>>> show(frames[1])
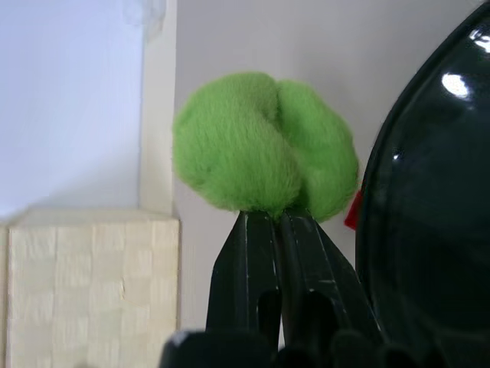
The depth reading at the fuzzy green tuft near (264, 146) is 3.5 inches.
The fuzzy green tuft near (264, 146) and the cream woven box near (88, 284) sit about 12.4 inches from each other.
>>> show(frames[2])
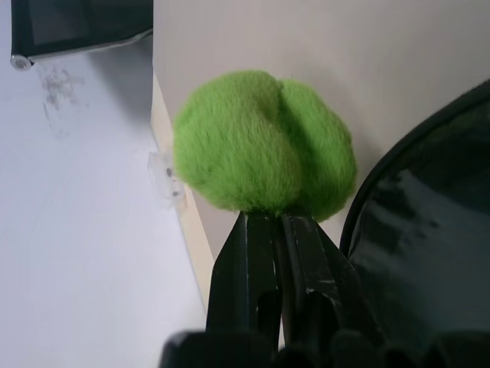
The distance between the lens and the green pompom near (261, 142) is 3.3 inches.
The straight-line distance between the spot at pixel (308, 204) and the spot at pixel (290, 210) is 0.5 inches.
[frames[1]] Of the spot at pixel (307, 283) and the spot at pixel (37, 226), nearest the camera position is the spot at pixel (307, 283).
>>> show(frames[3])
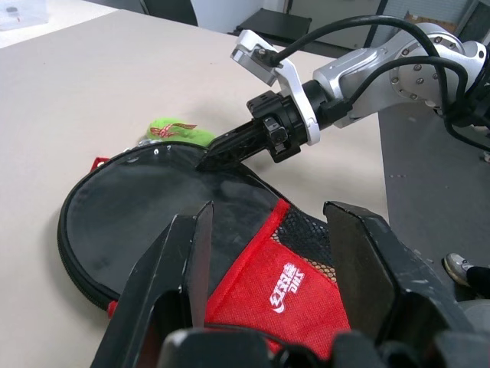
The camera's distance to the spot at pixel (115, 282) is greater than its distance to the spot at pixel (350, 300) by 4.8 inches.
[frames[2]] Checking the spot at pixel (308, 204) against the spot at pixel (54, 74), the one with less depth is the spot at pixel (308, 204).
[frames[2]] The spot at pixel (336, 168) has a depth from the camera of 3.8 inches.
